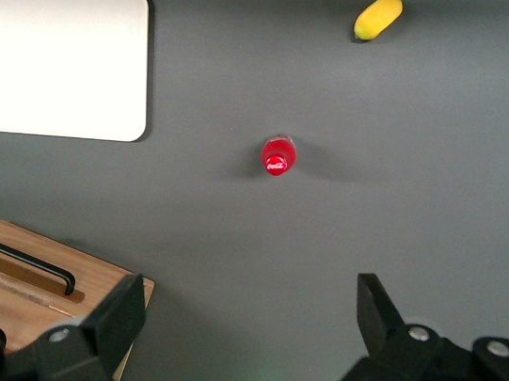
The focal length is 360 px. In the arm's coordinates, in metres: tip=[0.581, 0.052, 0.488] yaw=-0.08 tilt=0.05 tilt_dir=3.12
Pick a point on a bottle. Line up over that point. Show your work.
Bottle: at (278, 152)
Spot straight below the gripper: (276, 165)
Gap right in the picture ≈ 0.004 m
Gap up in the picture ≈ 0.014 m
Picture right, in the arm's axes = (cos(yaw), sin(yaw)) = (cos(-0.08), sin(-0.08)) = (0.997, -0.080)
Picture up, in the arm's axes = (-sin(yaw), cos(yaw)) = (0.080, 0.997)
Move = gap right × picture right + gap up × picture up = 0.004 × (0.997, -0.080) + 0.014 × (0.080, 0.997) = (0.005, 0.014) m
New position = tip + move = (0.581, 0.052) + (0.005, 0.014) = (0.586, 0.066) m
Length of the move = √(0.005² + 0.014²) = 0.015 m
Lined up before the move (within 0.02 m)? 0.015 < 0.02, so yes
